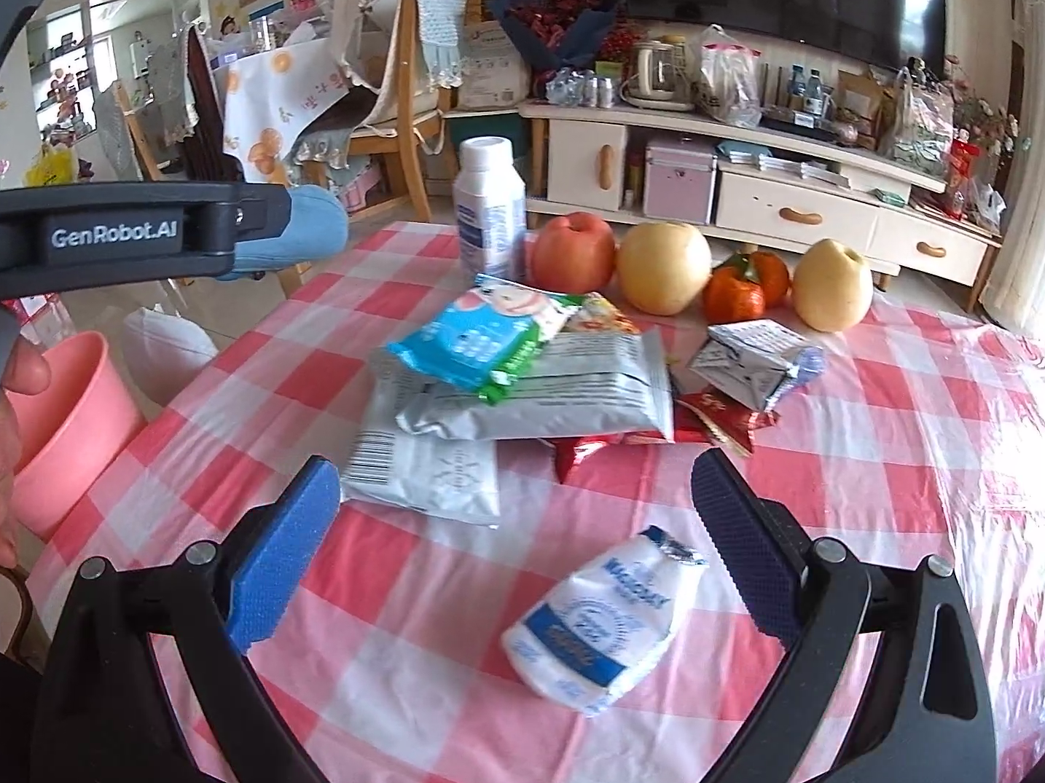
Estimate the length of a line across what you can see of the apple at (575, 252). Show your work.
Actual span ≈ 7.5 cm
Edges: (527, 249), (615, 255)
Apparent span = sqrt((615 - 527)^2 + (255 - 249)^2) = 88 px
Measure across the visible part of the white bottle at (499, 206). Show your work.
Actual span ≈ 5.9 cm
Edges: (454, 208), (525, 206)
Apparent span = sqrt((525 - 454)^2 + (208 - 206)^2) = 71 px
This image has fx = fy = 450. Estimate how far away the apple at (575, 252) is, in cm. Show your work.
Depth = focal length * actual span / apparent span = 450 * 7.5 / 88 = 38.4 cm
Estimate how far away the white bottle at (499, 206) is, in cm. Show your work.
Depth = focal length * actual span / apparent span = 450 * 5.9 / 71 = 37.4 cm
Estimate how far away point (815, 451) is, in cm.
23.6
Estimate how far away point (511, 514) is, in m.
0.23
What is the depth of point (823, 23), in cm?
94.6
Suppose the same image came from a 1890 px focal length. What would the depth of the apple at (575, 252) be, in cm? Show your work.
Depth = focal length * actual span / apparent span = 1890 * 7.5 / 88 = 161.1 cm
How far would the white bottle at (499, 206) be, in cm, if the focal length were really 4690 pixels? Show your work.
Depth = focal length * actual span / apparent span = 4690 * 5.9 / 71 = 389.7 cm
